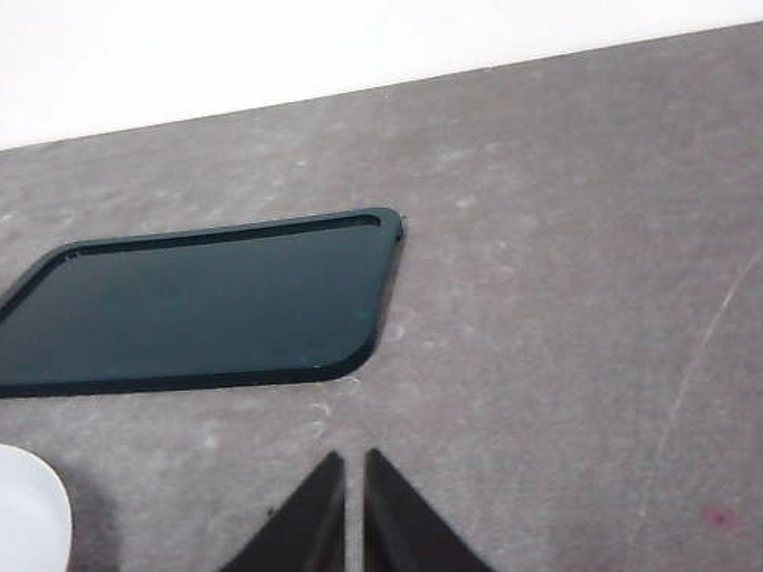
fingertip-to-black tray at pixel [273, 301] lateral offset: 44 mm to the left
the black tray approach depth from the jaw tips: 266 mm
